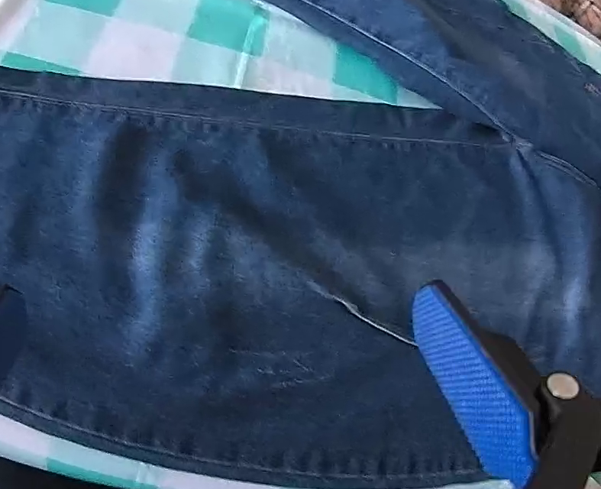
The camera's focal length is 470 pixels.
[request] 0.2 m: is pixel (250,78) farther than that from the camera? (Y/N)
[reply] Y
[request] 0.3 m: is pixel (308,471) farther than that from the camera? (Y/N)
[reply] N
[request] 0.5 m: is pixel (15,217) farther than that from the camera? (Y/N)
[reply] N
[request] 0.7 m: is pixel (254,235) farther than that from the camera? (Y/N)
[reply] N
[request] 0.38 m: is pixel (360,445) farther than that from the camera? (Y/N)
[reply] N
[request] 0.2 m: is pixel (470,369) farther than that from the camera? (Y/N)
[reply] N
